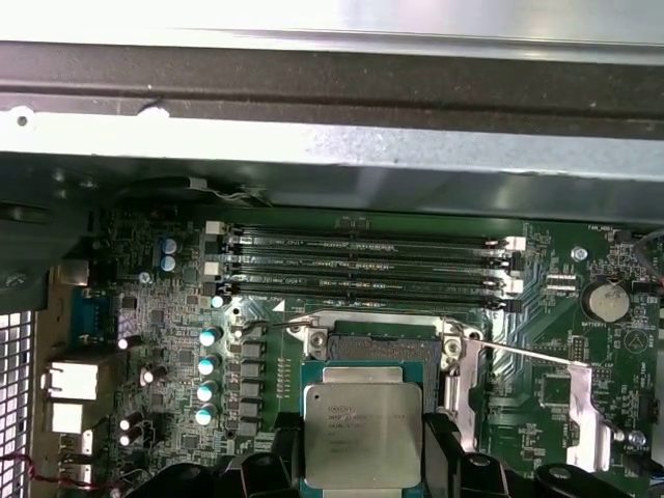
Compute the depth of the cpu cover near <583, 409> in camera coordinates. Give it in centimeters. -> Estimated at 16.2 centimeters.
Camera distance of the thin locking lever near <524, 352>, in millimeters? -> About 214 millimeters.
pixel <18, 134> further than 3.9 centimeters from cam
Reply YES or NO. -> YES.
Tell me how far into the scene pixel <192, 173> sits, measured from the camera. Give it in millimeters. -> Looks like 167 millimeters.
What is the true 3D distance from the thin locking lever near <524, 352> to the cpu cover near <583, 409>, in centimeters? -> Around 5.3 centimeters.
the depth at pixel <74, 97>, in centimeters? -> The depth is 7.0 centimeters.
